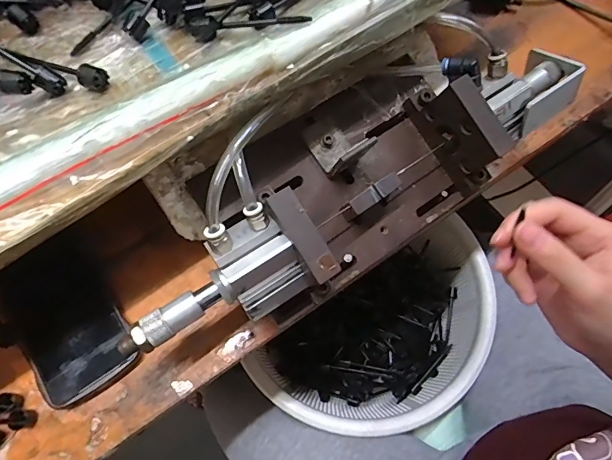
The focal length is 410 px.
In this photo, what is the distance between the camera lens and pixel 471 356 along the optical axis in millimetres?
530

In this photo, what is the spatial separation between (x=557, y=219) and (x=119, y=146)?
28.0cm

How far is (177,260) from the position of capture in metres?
0.38

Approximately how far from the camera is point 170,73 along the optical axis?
0.29m

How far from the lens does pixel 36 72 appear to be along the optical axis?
0.27m

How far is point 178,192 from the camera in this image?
0.36 metres

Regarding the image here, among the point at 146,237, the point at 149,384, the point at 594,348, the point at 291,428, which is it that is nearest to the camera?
the point at 594,348

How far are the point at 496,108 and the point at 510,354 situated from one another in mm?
310

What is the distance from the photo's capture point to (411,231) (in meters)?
0.38

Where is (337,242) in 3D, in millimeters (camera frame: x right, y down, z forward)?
(28, 11, 363)

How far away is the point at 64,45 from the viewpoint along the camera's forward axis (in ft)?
0.99

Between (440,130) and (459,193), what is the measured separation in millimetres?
65

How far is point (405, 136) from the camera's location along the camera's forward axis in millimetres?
389

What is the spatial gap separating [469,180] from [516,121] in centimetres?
6.4

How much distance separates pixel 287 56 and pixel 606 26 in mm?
458

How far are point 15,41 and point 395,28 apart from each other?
0.936 feet

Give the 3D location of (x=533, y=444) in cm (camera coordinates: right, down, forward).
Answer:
(20.6, 19.5, 37.4)

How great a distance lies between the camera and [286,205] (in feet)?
0.94

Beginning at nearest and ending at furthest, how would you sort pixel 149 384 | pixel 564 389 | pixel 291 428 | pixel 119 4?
pixel 119 4 → pixel 149 384 → pixel 564 389 → pixel 291 428

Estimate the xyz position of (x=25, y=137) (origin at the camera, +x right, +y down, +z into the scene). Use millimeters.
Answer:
(-180, -59, 265)

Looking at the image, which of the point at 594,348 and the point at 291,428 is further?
the point at 291,428

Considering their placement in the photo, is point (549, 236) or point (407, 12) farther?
point (407, 12)

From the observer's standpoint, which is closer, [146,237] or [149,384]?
[149,384]
